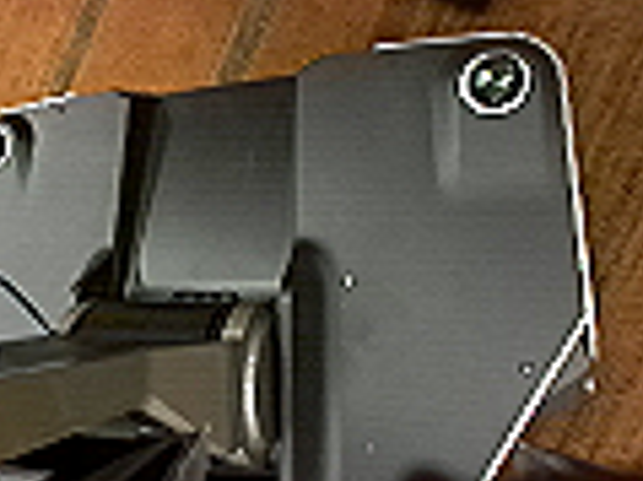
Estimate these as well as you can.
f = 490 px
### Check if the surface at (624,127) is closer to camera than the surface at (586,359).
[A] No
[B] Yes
A

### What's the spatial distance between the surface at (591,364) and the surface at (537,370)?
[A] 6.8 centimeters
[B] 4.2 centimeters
B

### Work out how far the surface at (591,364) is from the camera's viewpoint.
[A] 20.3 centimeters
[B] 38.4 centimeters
B

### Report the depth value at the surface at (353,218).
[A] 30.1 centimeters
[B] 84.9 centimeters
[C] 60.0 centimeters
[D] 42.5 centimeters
D

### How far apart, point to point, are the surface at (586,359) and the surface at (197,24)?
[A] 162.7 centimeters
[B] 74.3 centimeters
B

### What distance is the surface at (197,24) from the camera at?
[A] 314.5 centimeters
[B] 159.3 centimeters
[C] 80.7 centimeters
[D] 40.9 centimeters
C

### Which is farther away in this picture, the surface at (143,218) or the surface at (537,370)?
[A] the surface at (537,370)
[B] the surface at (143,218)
B

